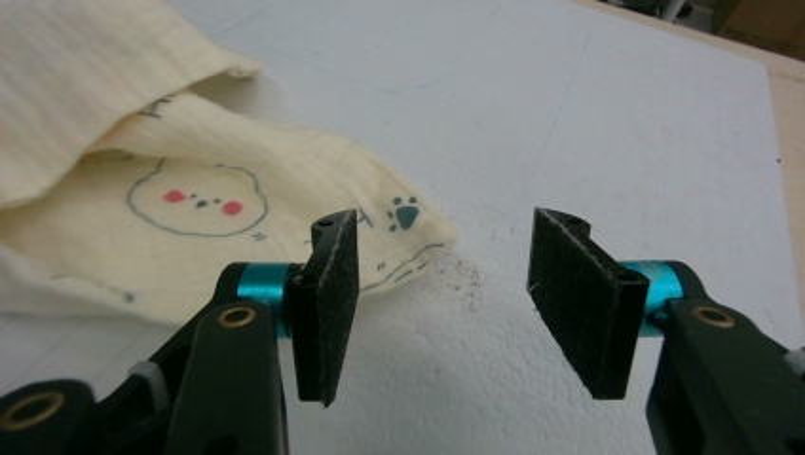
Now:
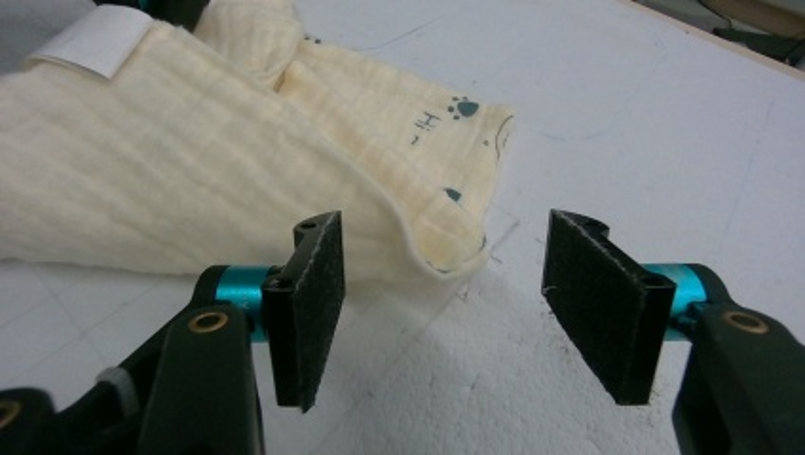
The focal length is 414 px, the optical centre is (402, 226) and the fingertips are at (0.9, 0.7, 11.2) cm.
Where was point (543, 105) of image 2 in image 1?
[383, 64]
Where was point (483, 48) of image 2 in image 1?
[325, 21]
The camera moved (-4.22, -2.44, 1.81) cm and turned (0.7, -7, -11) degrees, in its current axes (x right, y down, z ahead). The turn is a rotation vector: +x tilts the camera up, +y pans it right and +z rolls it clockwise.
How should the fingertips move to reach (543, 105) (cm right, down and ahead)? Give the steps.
Same point in image 1: (383, 64)
Lens distortion: small
With the camera's turn undone = (383, 64) rotated by (-0.7, 7, 11) degrees = (464, 73)
Shift in x = 464 - 543 = -79 px
Pixels from centre = 464 - 402 = 62 px
Depth = (focal length · move right - pixels from centre · move ahead) / shift = (414 · (-4.22) - 62 · 1.81) / (-79) = (-1747.08 - 112.22) / (-79) = -1859.3 / (-79) = 23.5 cm
Right of the camera ≈ 8.1 cm
Down from the camera ≈ -7.0 cm
Offset = (right, down, depth) - fingertips = (8.1, -7.0, 23.5) - (0.9, 0.7, 11.2) = (7.2, -7.7, 12.3) cm
If I closed now, would that point be between the fingertips? no
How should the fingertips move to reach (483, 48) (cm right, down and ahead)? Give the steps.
Same point in image 1: (325, 21)
Lens distortion: small
With the camera's turn undone = (325, 21) rotated by (-0.7, 7, 11) degrees = (416, 23)
Shift in x = 416 - 483 = -67 px
Pixels from centre = 416 - 402 = 14 px
Depth = (focal length · move right - pixels from centre · move ahead) / shift = (414 · (-4.22) - 14 · 1.81) / (-67) = (-1747.08 - 25.34) / (-67) = -1772.42 / (-67) = 26.5 cm
Right of the camera ≈ 5.2 cm
Down from the camera ≈ -11.6 cm
Offset = (right, down, depth) - fingertips = (5.2, -11.6, 26.5) - (0.9, 0.7, 11.2) = (4.3, -12.3, 15.3) cm
If I closed now, would that point be between the fingertips? no
